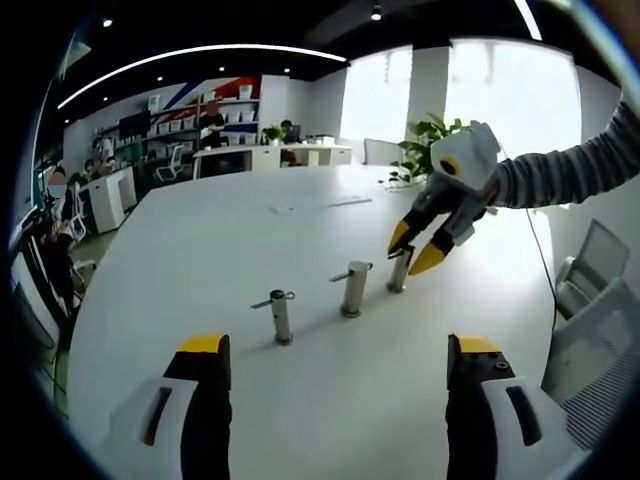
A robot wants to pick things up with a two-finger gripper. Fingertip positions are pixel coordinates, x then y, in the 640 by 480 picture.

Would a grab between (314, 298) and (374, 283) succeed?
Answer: Yes

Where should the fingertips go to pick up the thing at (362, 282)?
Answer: [[326, 278], [385, 293]]

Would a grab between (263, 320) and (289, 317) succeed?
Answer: No

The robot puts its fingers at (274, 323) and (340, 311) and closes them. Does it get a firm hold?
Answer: No

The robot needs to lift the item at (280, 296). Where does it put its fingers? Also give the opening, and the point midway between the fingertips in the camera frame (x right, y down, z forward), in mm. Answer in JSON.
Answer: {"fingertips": [[242, 330], [309, 308]], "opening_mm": 66, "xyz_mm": [-51, 67, 178]}

